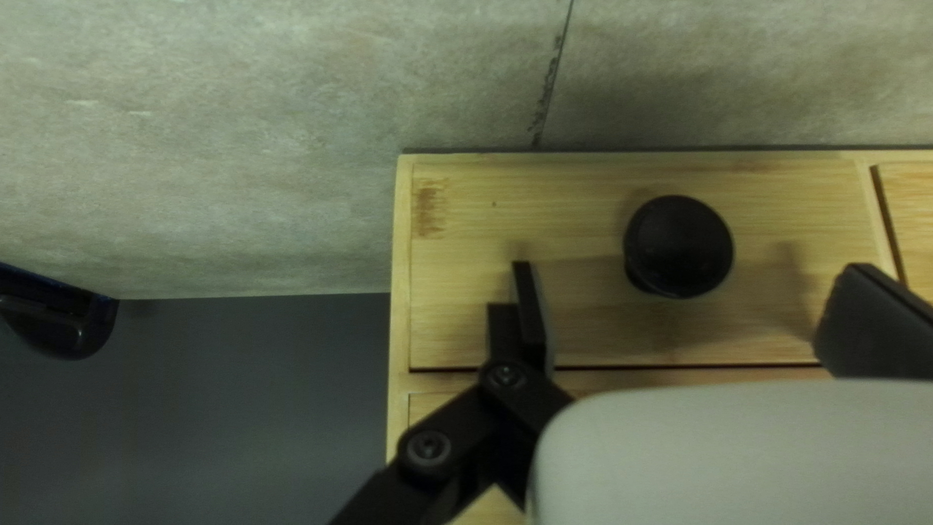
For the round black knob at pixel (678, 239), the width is 3.2 centimetres.
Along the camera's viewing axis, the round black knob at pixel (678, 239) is 16.0 centimetres out.
